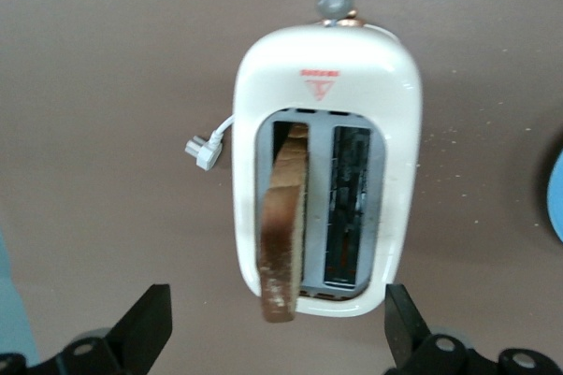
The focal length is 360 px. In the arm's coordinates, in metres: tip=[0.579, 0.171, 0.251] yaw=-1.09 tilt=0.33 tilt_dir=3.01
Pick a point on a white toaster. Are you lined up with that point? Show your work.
White toaster: pixel (328, 168)
Where the gripper would land: (299, 237)
Offset right in the image ≈ 0.010 m
Offset up in the image ≈ 0.016 m
Image right, in the arm's axes = (cos(yaw), sin(yaw)) = (cos(-1.09), sin(-1.09)) = (0.462, -0.887)
Image up, in the arm's axes = (-sin(yaw), cos(yaw)) = (0.887, 0.462)
Move = offset right * image right + offset up * image up = 0.010 * (0.462, -0.887) + 0.016 * (0.887, 0.462) = (0.019, -0.001) m
Goal = tip + move = (0.579, 0.171) + (0.019, -0.001) = (0.598, 0.170) m
Distance to move = sqrt(0.019^2 + (-0.001)^2) = 0.019 m
Lined up (within 0.02 m)? 0.019 < 0.02, so yes
